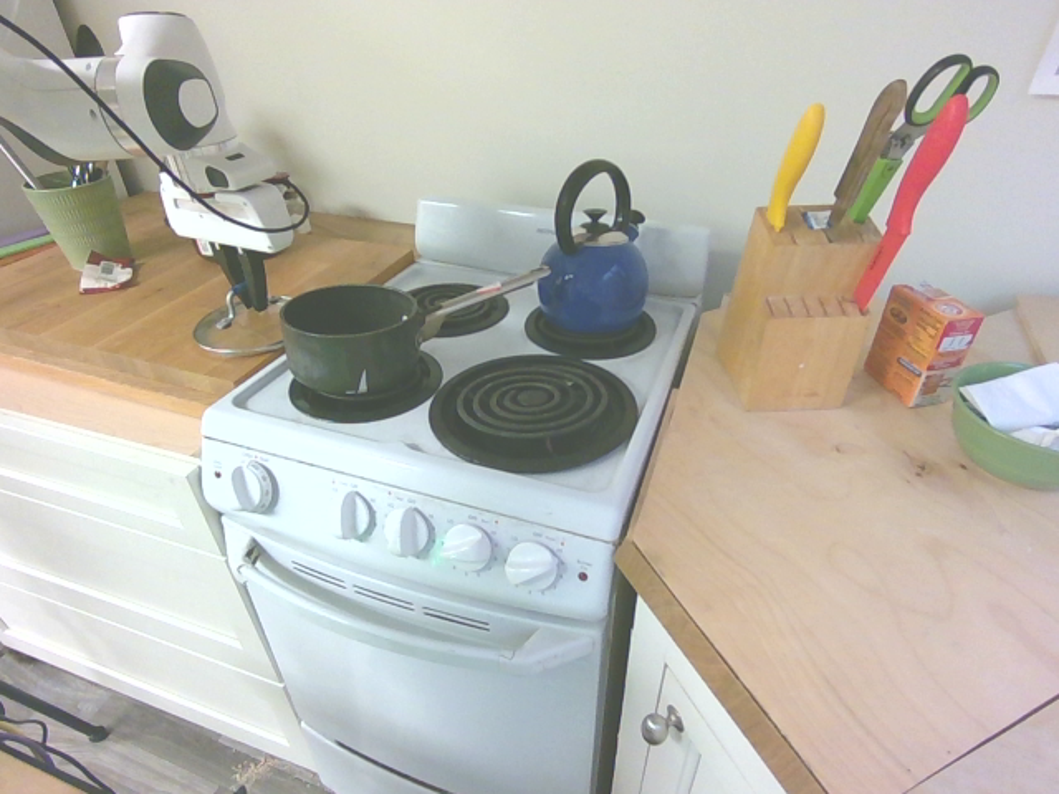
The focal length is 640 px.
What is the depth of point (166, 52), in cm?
64.6
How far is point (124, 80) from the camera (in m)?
0.61
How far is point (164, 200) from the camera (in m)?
0.83
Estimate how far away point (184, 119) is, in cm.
64.0
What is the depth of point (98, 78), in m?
0.61
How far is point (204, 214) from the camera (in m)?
0.80
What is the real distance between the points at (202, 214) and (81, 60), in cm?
20.5
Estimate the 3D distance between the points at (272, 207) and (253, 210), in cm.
2.3
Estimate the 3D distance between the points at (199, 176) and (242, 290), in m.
0.17
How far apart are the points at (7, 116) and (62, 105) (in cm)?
4.6
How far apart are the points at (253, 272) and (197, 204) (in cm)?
10.2
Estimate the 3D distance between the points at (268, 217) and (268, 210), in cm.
0.8
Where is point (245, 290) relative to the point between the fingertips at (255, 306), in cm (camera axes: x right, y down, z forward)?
-1.0, -2.2, -0.7
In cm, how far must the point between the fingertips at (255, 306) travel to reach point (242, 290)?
2.7
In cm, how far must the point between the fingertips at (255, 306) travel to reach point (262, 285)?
4.3
